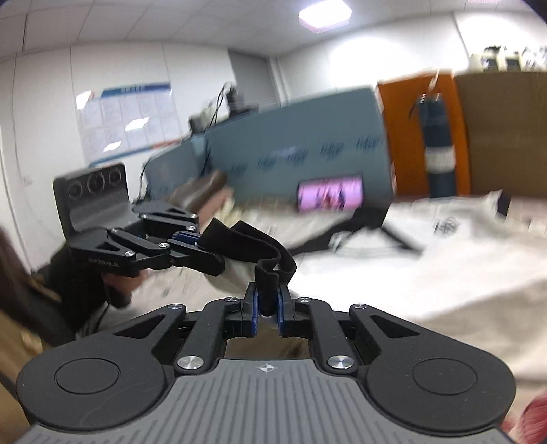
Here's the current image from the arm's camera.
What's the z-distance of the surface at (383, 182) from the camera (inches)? 21.4 in.
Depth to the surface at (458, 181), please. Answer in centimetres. 44.9 cm.
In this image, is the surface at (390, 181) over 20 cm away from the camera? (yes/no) Yes.
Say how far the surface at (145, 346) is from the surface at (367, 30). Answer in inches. 176.6 in.
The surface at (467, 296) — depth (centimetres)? 17.9 cm.
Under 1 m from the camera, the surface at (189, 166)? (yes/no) Yes.
